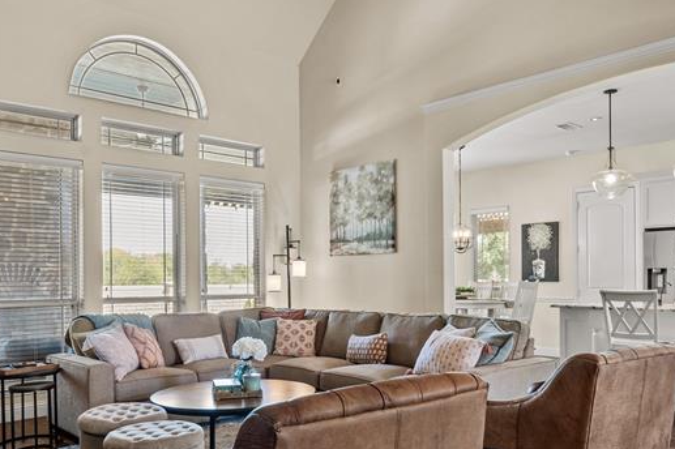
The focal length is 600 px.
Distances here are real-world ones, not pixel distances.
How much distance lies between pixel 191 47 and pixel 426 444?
6002 mm

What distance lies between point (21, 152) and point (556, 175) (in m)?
7.04

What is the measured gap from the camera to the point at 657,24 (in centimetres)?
457

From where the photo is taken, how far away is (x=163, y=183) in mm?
6415

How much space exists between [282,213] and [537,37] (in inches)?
139

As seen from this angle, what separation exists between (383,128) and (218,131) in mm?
1850

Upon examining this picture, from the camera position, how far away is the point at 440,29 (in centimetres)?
619

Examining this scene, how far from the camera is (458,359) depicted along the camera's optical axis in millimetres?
4211

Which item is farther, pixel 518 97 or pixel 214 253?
pixel 214 253

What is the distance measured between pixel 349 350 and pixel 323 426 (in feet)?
13.5

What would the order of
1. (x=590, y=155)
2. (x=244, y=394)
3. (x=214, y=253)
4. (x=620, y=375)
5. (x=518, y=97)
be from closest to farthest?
1. (x=620, y=375)
2. (x=244, y=394)
3. (x=518, y=97)
4. (x=214, y=253)
5. (x=590, y=155)

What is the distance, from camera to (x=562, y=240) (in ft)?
29.0

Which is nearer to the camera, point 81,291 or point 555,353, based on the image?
point 81,291

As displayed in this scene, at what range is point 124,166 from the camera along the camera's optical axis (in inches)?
240

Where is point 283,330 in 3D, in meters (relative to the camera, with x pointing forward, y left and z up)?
(5.85, 0.53, -1.07)

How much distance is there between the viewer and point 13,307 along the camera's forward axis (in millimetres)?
5331

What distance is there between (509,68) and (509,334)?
8.31ft

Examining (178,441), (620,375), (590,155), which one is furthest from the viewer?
(590,155)

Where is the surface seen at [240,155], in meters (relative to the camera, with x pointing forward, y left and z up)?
(7.19, 1.14, 0.79)

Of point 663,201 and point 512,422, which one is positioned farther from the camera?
point 663,201

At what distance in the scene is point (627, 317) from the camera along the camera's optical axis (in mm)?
5281

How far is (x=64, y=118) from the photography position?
19.2 feet

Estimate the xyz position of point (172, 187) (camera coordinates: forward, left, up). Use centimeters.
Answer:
(648, 176, 38)
